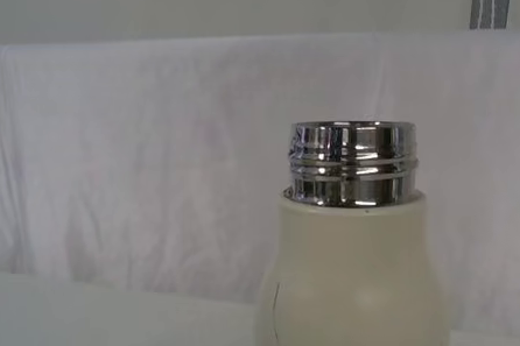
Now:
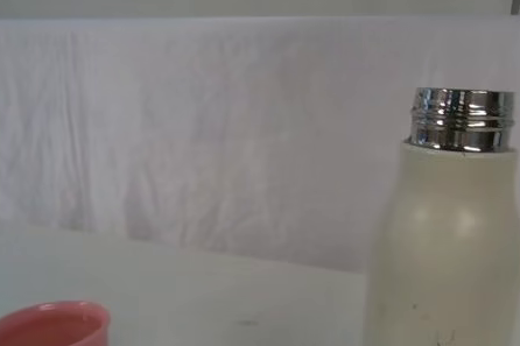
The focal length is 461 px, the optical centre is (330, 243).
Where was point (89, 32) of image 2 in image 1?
[18, 58]
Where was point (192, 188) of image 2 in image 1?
[136, 222]
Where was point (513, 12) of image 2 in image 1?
[472, 27]
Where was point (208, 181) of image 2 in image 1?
[152, 214]
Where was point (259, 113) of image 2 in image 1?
[202, 141]
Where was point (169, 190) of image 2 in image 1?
[112, 225]
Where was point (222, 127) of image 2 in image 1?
[163, 157]
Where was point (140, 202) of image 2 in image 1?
[82, 238]
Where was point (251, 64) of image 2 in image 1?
[190, 89]
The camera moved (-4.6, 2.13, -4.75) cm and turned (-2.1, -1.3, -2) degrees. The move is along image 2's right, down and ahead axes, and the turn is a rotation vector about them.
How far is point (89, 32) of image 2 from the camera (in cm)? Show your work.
Same point in image 1: (18, 58)
Lens distortion: small
With the camera's turn undone = (18, 58) rotated by (2.1, 1.3, 2) degrees = (35, 30)
Parallax in x = 35 - 89 = -54 px
Pixels from centre = 35 - 330 = -295 px
Depth = (focal length · move right - pixels from centre · move ahead) / parallax = (461 · (-4.6) - (-295) · (-4.75)) / (-54) = (-2120.6 - 1401.25) / (-54) = -3521.85 / (-54) = 65.2 cm
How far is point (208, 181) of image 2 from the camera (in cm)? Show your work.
Same point in image 1: (152, 214)
Lens distortion: small
With the camera's turn undone = (152, 214) rotated by (2.1, 1.3, 2) degrees = (165, 191)
Parallax in x = 165 - 208 = -43 px
Pixels from centre = 165 - 330 = -165 px
Depth = (focal length · move right - pixels from centre · move ahead) / parallax = (461 · (-4.6) - (-165) · (-4.75)) / (-43) = (-2120.6 - 783.75) / (-43) = -2904.35 / (-43) = 67.5 cm
